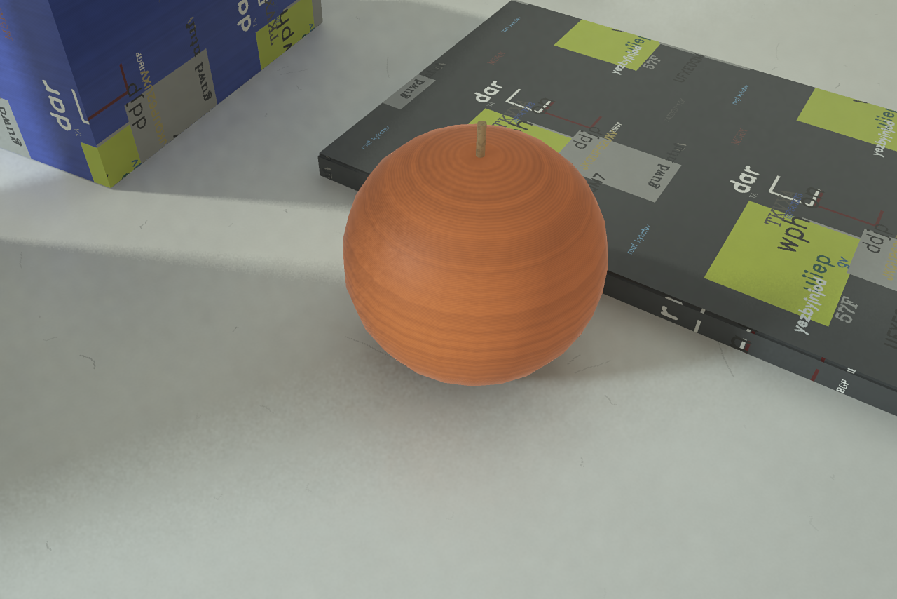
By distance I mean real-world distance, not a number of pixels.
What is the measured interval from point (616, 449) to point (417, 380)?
0.07 m

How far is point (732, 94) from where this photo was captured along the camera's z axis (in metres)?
0.37

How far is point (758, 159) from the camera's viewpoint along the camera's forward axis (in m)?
0.34

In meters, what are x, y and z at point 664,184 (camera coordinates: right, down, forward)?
(0.084, -0.044, 0.325)

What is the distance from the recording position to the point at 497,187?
222 mm

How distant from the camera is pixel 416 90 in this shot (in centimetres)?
36.9

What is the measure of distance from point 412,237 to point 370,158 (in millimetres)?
121

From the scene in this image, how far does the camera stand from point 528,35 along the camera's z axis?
40.6cm

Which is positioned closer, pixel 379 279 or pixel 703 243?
pixel 379 279

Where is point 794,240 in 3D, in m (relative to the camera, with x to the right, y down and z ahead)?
(0.125, -0.021, 0.303)

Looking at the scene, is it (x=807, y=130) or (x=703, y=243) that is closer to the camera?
(x=703, y=243)

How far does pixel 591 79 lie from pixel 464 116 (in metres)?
0.07

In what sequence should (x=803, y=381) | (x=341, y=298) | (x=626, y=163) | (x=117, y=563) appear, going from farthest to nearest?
1. (x=626, y=163)
2. (x=341, y=298)
3. (x=803, y=381)
4. (x=117, y=563)

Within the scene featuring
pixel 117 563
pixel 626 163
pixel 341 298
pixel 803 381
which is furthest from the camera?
pixel 626 163

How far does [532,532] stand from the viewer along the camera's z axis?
0.23 metres

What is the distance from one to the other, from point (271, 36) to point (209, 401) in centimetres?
20.6

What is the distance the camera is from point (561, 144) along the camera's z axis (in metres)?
0.34

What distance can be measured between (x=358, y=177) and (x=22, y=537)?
0.563ft

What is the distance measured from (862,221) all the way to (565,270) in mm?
152

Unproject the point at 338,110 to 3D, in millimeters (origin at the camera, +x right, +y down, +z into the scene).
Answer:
(-49, -84, 376)

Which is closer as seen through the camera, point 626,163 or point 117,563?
point 117,563

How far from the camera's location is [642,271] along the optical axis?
29.0cm

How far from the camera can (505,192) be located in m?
0.22
